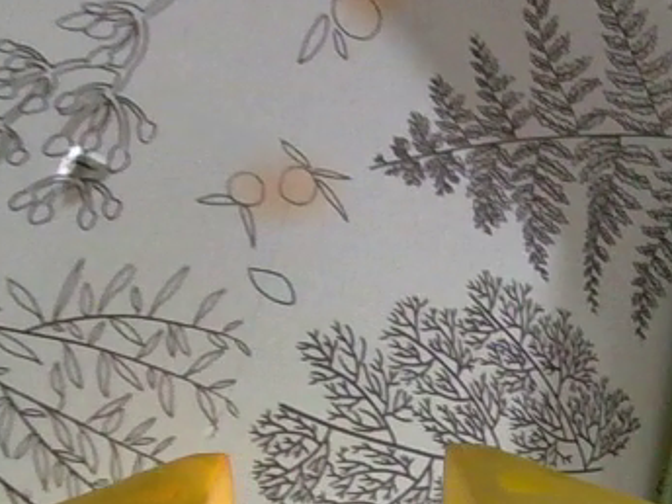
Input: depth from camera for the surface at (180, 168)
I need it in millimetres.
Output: 124 millimetres
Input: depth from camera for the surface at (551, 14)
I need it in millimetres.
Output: 150 millimetres
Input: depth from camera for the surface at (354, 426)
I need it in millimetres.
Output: 133 millimetres
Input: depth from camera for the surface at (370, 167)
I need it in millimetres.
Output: 135 millimetres
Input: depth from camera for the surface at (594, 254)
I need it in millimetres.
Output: 151 millimetres
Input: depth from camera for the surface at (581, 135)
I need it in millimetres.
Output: 151 millimetres
